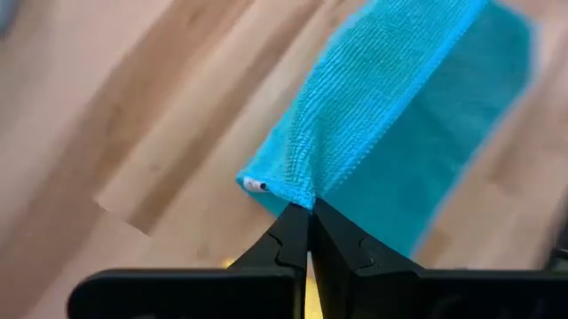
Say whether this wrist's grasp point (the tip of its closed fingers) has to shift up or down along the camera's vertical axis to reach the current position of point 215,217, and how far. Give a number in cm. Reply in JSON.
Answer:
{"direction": "down", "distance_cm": 2.2}

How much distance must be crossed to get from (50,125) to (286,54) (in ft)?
0.567

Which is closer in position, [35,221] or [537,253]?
[35,221]

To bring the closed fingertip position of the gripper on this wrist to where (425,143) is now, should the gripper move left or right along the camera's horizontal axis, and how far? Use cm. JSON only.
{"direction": "right", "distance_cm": 11.1}

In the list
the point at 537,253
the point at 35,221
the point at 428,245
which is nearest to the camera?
the point at 35,221

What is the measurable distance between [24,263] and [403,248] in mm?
274

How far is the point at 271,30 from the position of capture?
227 mm

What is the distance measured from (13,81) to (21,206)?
8.1 cm

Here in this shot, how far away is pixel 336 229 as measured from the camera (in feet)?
0.256

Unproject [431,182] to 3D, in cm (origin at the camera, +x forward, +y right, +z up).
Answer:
(25.2, 12.8, -1.8)

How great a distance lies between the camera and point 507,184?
281 mm

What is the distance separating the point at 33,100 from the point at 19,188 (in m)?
0.057

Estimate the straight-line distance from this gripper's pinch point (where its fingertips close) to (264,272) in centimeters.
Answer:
7.6

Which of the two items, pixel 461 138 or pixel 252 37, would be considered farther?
pixel 461 138

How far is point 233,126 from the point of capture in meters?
0.217

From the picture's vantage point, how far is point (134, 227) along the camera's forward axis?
198mm

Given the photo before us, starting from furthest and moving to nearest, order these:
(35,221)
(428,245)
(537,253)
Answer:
(537,253)
(428,245)
(35,221)

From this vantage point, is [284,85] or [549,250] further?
[549,250]

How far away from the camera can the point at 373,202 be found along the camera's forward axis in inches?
9.28

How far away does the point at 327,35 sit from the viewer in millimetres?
238

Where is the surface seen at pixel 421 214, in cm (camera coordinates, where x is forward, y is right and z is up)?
(24.9, 11.7, -4.6)

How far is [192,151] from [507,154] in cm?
29.7

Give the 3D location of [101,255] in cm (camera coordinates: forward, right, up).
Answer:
(19.2, -12.5, -6.3)

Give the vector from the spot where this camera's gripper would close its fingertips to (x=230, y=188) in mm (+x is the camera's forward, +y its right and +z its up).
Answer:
(106, -52, 0)

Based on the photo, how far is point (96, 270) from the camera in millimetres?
191

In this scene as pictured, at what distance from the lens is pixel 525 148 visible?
0.288 m

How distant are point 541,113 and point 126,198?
0.395 metres
